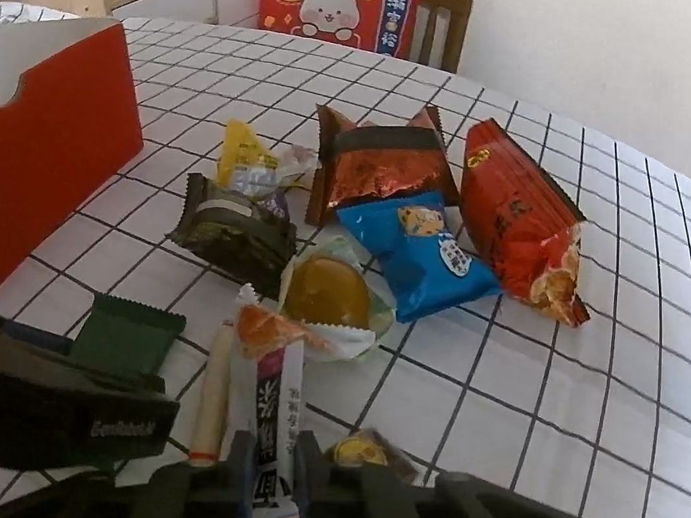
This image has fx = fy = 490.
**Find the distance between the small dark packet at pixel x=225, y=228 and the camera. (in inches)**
9.0 in

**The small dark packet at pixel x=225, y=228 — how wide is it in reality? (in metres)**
0.038 m

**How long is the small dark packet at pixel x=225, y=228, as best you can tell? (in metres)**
0.060 m

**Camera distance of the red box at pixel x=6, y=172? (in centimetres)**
23.9 cm

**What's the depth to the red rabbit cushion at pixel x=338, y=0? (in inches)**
32.9 in

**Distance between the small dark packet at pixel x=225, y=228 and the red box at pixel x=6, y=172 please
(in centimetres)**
13.6 cm

